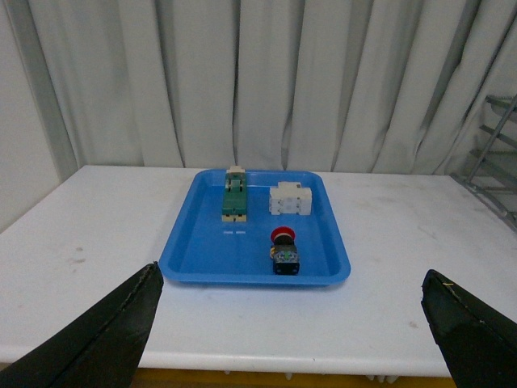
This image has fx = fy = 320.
Horizontally, the blue tray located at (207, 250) is offset from the gripper to the left.
The forward offset of the blue tray from the gripper's fingertips along the tool axis is 32.8 centimeters.
